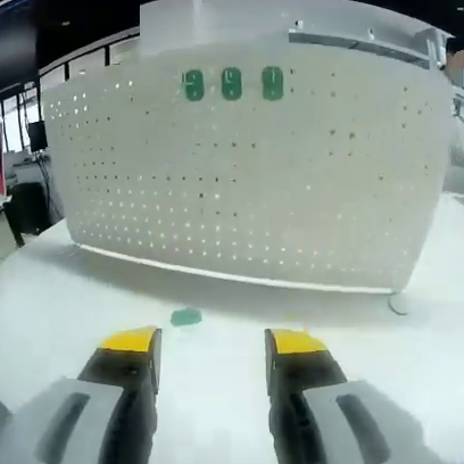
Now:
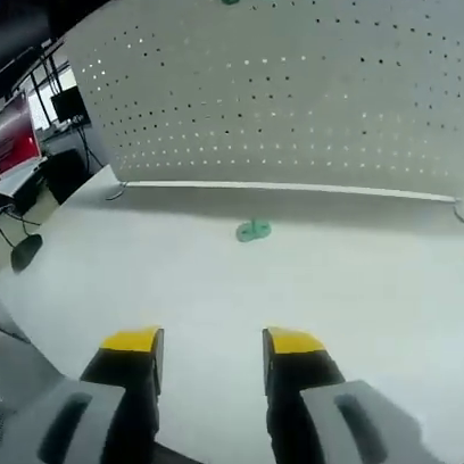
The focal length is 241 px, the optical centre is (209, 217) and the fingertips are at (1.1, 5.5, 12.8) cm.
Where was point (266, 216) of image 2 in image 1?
[200, 306]
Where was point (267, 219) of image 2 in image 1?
[200, 308]
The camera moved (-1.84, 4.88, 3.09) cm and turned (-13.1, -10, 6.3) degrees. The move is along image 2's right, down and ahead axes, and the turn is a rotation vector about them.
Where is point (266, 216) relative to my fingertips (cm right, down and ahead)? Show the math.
Same point in image 1: (200, 306)
Lens distortion: too large to triangulate
Depth ≈ 33.9 cm
Right of the camera ≈ 8.2 cm
Down from the camera ≈ -0.1 cm
Offset = (right, down, depth) - fingertips = (8.2, -0.1, 33.9) - (1.1, 5.5, 12.8) = (7.1, -5.6, 21.1) cm
Between the fingers? no
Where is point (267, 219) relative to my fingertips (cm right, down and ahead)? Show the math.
Same point in image 1: (200, 308)
Lens distortion: too large to triangulate
Depth ≈ 33.3 cm
Right of the camera = (x - centre x) × depth / focal length = (267 - 209) × 33.3 / 241 = 8.0 cm
Down from the camera = (y - centre y) × depth / focal length = (219 - 217) × 33.3 / 241 = 0.3 cm
Offset = (right, down, depth) - fingertips = (8.0, 0.3, 33.3) - (1.1, 5.5, 12.8) = (6.9, -5.2, 20.5) cm
Between the fingers? no
